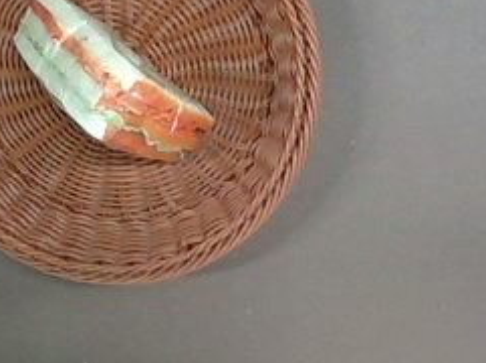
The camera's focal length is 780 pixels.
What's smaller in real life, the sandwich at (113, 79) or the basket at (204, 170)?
sandwich
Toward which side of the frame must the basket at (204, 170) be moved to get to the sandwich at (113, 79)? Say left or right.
left
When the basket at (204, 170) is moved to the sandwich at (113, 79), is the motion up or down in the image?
up
